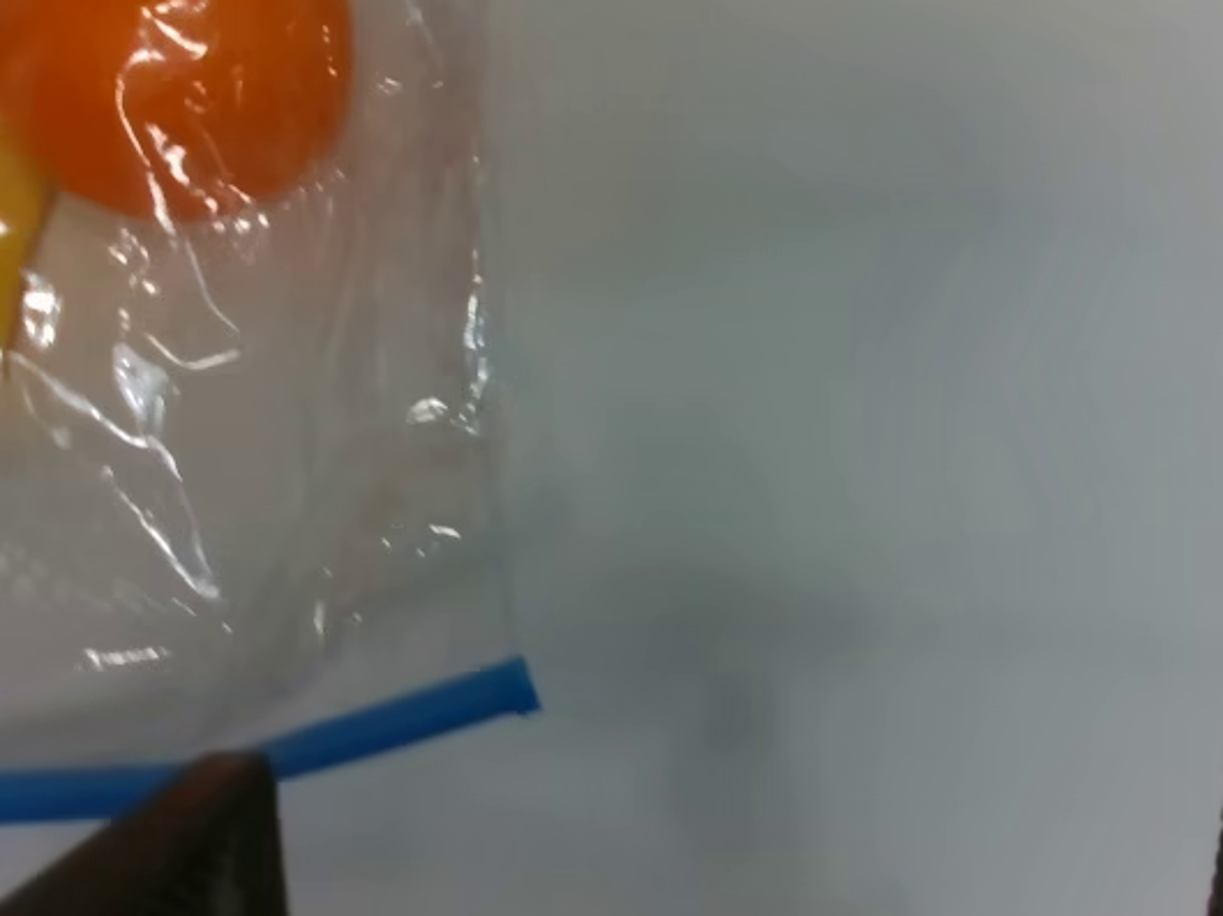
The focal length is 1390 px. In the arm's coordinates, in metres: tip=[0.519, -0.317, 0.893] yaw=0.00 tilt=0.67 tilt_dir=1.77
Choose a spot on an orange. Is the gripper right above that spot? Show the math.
Orange: pixel (169, 63)
Where the gripper would land: (843, 865)
Error right in the image ≈ -0.133 m
Error up in the image ≈ 0.163 m
Image right, in the arm's axes = (cos(yaw), sin(yaw)) = (cos(0.00), sin(0.00)) = (1.000, 0.000)
Image up, in the arm's axes = (-sin(yaw), cos(yaw)) = (0.000, 1.000)
Move = error right × image right + error up × image up = -0.133 × (1.000, 0.000) + 0.163 × (0.000, 1.000) = (-0.133, 0.163) m
Target = tip + move = (0.519, -0.317) + (-0.133, 0.163) = (0.386, -0.154) m
Length of the move = √((-0.133)² + 0.163²) = 0.210 m
Lined up (within 0.02 m)? 0.210 ≥ 0.02, so no
